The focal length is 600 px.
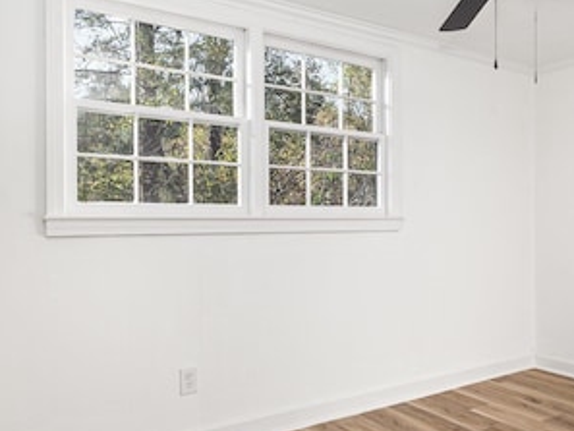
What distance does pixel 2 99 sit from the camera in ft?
9.41

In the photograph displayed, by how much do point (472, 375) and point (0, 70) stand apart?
3416mm

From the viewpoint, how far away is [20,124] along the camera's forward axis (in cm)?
290

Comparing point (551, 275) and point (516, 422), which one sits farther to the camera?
point (551, 275)

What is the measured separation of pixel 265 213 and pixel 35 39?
4.49 ft

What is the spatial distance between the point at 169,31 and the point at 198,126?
50 centimetres

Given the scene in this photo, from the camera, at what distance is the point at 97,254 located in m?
3.04

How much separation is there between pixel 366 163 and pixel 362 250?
59 centimetres

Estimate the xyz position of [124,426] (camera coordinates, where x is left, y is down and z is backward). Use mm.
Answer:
(762, 1029, -3092)

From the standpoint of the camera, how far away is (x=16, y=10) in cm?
290

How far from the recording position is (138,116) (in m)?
3.18

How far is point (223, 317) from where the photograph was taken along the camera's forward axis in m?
3.34

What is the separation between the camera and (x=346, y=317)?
373 cm

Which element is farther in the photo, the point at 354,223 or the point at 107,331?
the point at 354,223

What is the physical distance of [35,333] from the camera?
2.92 meters

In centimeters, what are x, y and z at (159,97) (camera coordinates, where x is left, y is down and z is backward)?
(63, -61, -326)

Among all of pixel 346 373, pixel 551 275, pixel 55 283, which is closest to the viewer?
pixel 55 283

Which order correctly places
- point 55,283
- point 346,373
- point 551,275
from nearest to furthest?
point 55,283 < point 346,373 < point 551,275

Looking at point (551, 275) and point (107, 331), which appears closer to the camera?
point (107, 331)

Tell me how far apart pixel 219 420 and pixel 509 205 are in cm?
267

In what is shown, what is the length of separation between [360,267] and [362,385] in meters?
0.75

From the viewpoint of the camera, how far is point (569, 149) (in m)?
4.30

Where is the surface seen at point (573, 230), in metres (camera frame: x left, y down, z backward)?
(-2.19, 0.12, -4.26)
